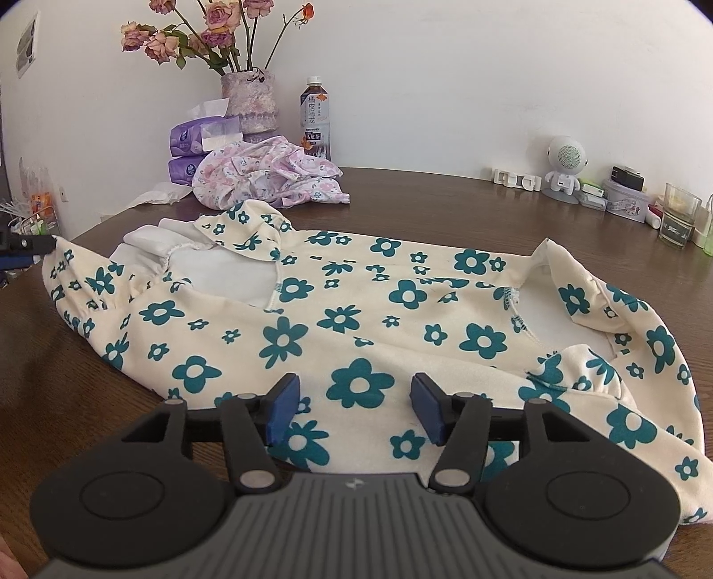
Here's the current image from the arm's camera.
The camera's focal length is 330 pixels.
Say which is more distant from the camera: the bench at pixel (445, 205) or the floral garment at pixel (356, 311). -> The bench.
I need to know which is nearer the camera, pixel (411, 277) or pixel (169, 333). -> Pixel (169, 333).
Guess how far pixel (103, 205) is from the lens. -> 41.4 inches.
Identify the one closer to the camera: pixel (596, 205) or pixel (403, 458). -> Pixel (403, 458).
Verify: pixel (131, 281) has smaller depth from the camera than pixel (239, 242). -> Yes.
